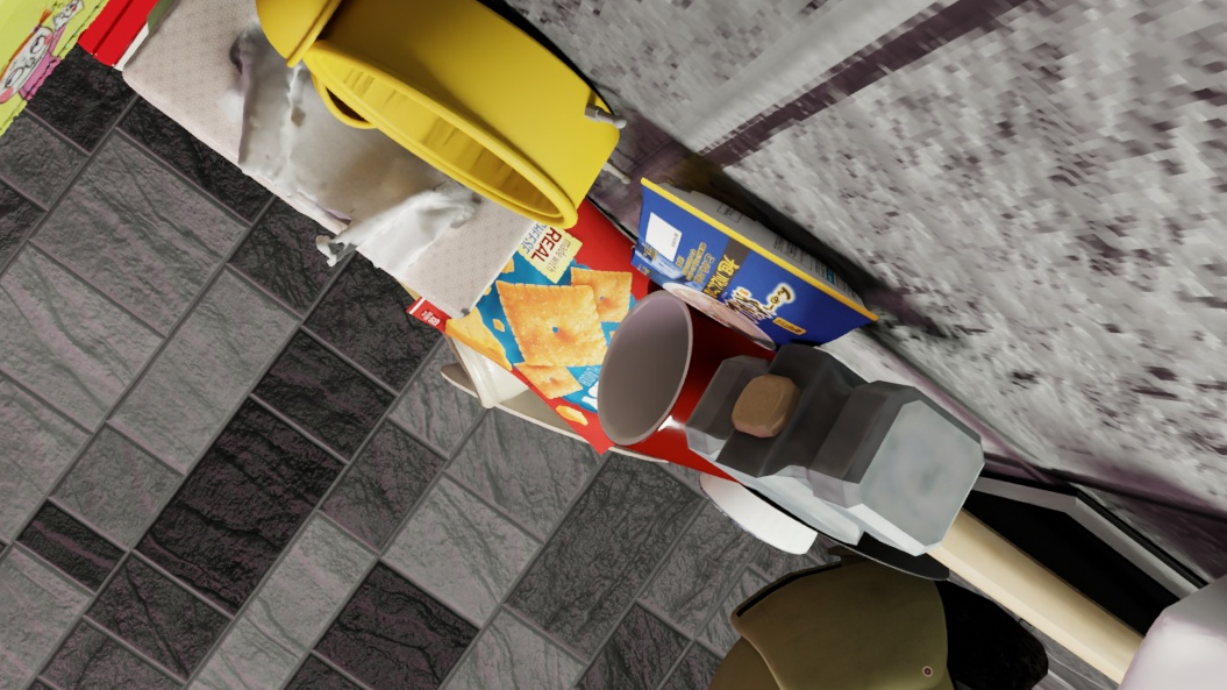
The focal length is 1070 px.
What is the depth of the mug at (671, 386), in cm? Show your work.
Endpoints: (681, 299), (631, 450)
True size ≈ 7.5 cm
Apparent size = √((681 - 631)² + (450 - 299)²) = 159 px
Depth = focal length · true size / apparent size = 1070 · 7.5 / 159 = 50.5 cm
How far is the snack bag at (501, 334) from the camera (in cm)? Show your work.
Endpoints: (515, 251), (606, 450)
True size ≈ 11.9 cm
Apparent size = √((606 - 515)² + (450 - 251)²) = 219 px
Depth = focal length · true size / apparent size = 1070 · 11.9 / 219 = 58.1 cm
